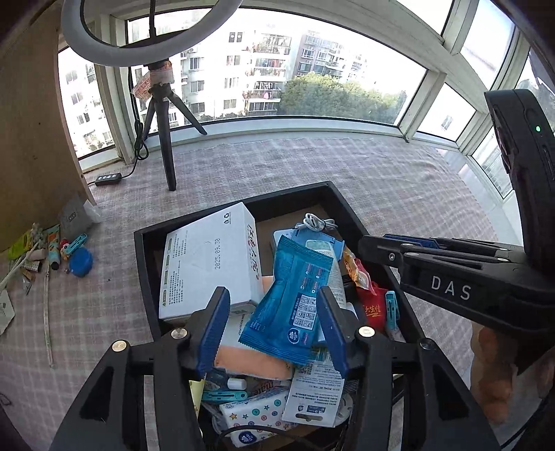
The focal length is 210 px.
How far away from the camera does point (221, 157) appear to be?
40.8cm

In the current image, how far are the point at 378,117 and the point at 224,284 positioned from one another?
720 mm

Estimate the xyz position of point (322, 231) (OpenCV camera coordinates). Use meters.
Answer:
(0.077, -0.006, 0.337)

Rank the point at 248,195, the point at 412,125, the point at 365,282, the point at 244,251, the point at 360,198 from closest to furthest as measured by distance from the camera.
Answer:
the point at 244,251
the point at 365,282
the point at 248,195
the point at 360,198
the point at 412,125

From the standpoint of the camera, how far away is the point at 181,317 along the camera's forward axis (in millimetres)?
197

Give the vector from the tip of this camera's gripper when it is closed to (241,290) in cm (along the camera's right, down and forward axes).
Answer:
(-2.9, 1.5, 5.6)

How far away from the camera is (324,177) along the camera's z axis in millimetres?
428

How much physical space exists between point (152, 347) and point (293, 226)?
294 millimetres

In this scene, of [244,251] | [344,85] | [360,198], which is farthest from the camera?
[344,85]

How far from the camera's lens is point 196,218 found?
0.272 metres

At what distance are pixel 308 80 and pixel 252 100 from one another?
152 mm

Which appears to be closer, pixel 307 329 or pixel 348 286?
pixel 307 329

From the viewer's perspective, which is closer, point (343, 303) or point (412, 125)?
point (343, 303)

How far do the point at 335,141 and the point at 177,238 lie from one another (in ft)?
1.530

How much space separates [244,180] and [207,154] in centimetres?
11.0

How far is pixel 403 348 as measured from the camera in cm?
6.6

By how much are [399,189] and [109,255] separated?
2.072 feet

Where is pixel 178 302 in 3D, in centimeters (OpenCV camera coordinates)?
(-10.2, 7.1, 20.2)

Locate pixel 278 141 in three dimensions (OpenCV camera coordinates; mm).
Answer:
(10, -220, 467)

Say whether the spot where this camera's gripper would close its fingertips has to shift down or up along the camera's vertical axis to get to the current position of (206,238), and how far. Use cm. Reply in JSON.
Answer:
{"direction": "up", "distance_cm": 3.1}

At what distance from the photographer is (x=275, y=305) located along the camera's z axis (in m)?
0.193

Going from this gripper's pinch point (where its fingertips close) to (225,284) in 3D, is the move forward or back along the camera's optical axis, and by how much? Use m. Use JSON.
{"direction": "forward", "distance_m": 0.065}

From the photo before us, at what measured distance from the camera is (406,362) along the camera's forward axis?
60 millimetres

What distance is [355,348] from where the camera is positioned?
72 mm

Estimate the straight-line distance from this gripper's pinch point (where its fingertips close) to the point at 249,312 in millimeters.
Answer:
89

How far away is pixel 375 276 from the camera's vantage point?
0.292m

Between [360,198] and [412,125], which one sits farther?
[412,125]
